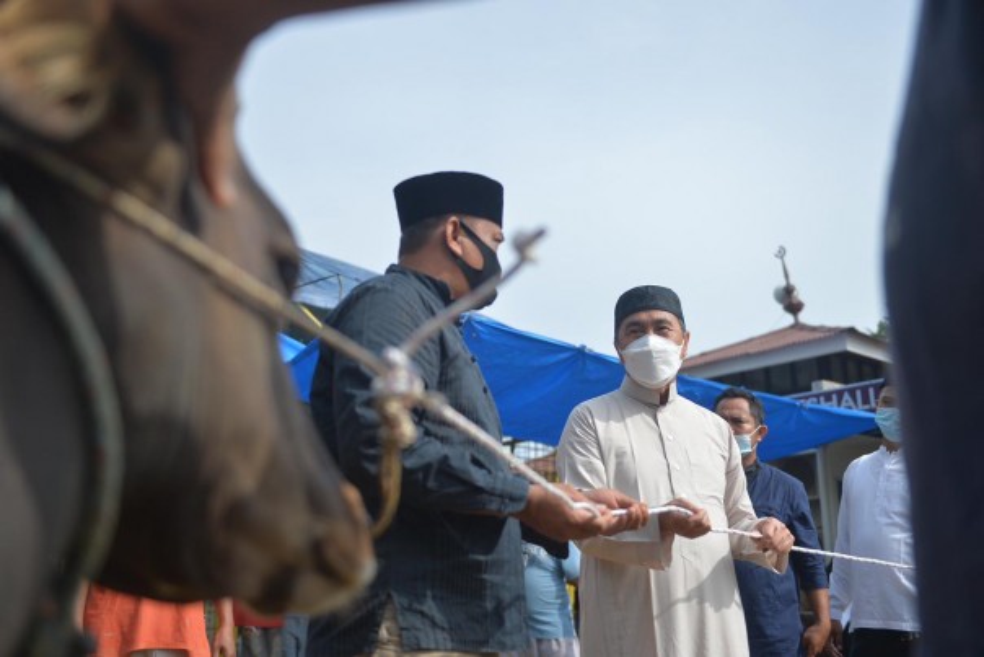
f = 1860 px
The distance from the surface at <5, 551> to the black face mask at <486, 266> is 2.09 metres.
Looking through the camera, the black face mask at <486, 266> is about 4.88 metres away.
In this image, the depth of the surface at <5, 551> is roughly 3.02 metres.
